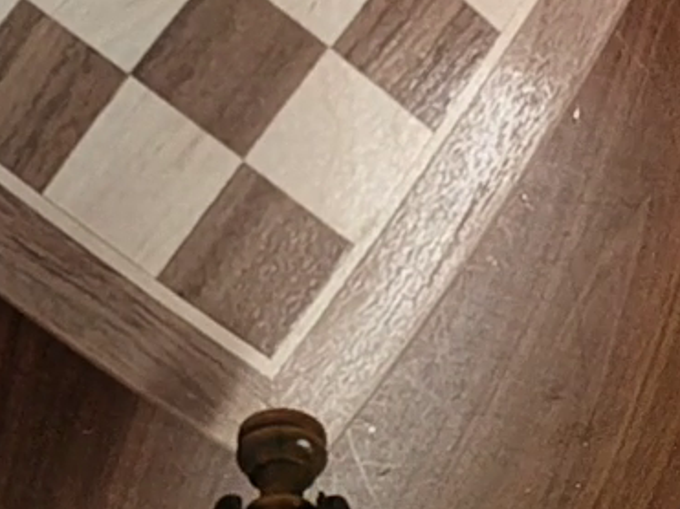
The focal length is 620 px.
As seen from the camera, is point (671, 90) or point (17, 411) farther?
point (671, 90)

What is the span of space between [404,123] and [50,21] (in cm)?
7.9

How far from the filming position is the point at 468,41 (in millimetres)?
134

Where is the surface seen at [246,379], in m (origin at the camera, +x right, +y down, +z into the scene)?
(-0.020, 0.027, 0.130)

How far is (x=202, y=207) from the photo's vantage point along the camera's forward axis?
12.3 cm

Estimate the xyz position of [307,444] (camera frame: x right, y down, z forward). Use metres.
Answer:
(-0.005, 0.033, 0.103)

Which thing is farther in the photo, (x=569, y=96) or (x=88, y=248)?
(x=569, y=96)

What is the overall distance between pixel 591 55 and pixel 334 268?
0.279 feet

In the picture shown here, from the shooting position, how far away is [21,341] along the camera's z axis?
0.140 m

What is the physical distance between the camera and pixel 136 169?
0.389 ft

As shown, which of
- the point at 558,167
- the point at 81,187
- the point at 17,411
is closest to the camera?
the point at 81,187

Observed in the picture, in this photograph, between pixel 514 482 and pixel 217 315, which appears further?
pixel 514 482

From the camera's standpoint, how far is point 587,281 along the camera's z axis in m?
0.178

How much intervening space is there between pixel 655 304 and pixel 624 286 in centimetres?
1.7

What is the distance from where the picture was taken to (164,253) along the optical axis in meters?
0.122

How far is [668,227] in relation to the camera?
18.5 centimetres

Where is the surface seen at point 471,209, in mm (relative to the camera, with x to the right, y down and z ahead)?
(30, -10, 139)

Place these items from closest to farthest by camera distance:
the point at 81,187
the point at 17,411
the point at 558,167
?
the point at 81,187 < the point at 17,411 < the point at 558,167

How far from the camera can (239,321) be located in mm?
128

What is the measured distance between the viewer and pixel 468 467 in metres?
0.175

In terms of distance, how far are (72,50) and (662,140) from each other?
17.5 cm

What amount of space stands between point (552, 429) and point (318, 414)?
0.287 feet

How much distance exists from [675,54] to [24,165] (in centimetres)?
19.6
